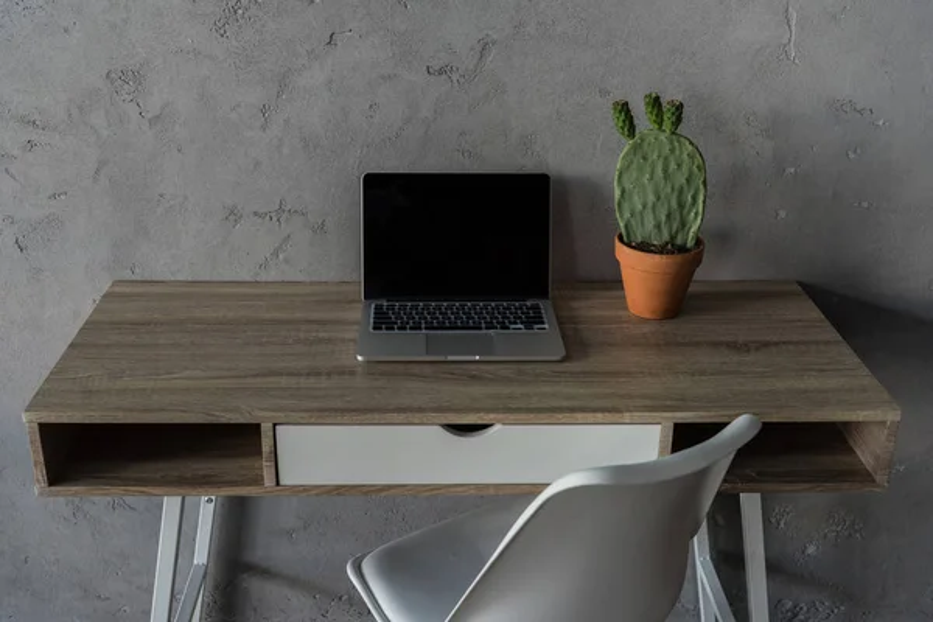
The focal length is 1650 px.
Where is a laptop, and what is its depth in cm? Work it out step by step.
Location: (457, 268)
Edge pixels: (363, 210), (563, 345)
Span in pixels = √((563 − 363)² + (345 − 210)²) = 241 px
Actual span ≈ 38.0 cm
Distance = focal length × actual span / span in pixels = 1650 × 38.0 / 241 = 260.2 cm
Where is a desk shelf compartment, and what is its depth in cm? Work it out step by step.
Location: (146, 457)
Edge pixels: (34, 457), (262, 457)
Span in pixels = 262 − 34 = 228 px
Actual span ≈ 32.5 cm
Distance = focal length × actual span / span in pixels = 1650 × 32.5 / 228 = 235.2 cm
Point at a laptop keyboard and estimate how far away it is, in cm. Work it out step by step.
Location: (457, 316)
Edge pixels: (372, 317), (545, 316)
Span in pixels = √((545 − 372)² + (317 − 316)²) = 173 px
Actual span ≈ 26.4 cm
Distance = focal length × actual span / span in pixels = 1650 × 26.4 / 173 = 251.8 cm
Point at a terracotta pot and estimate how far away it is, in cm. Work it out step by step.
Location: (656, 280)
Edge pixels: (624, 285), (695, 269)
Span in pixels = √((695 − 624)² + (285 − 269)²) = 73 px
Actual span ≈ 11.1 cm
Distance = focal length × actual span / span in pixels = 1650 × 11.1 / 73 = 250.9 cm
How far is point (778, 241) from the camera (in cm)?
269.5
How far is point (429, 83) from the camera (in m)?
2.57
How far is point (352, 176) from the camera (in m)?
2.63
